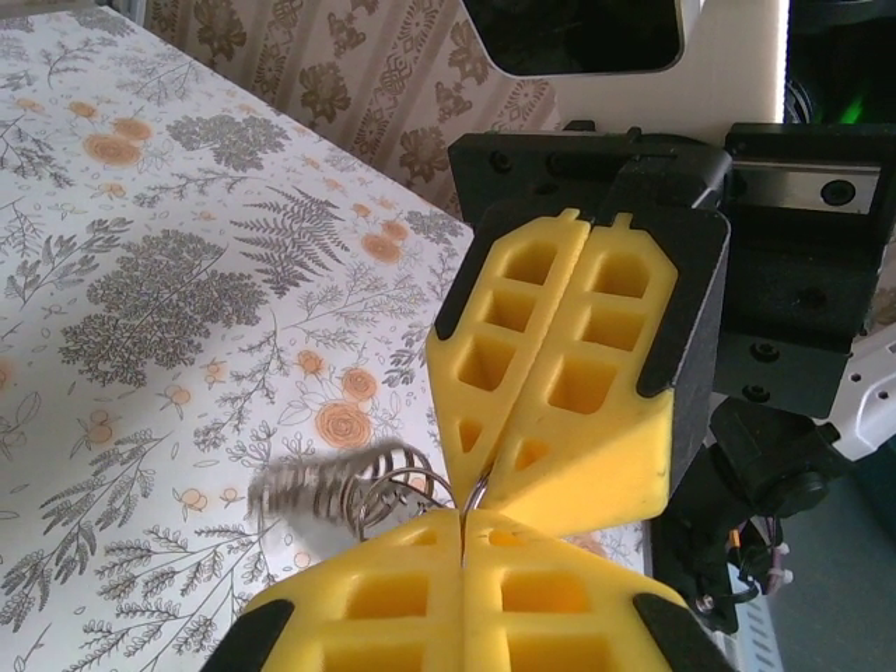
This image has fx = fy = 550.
the floral table cover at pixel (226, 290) forward distance from tips along the gripper's axis	12 inches.
sideways offset of the floral table cover from fingertips	Left 7 inches.
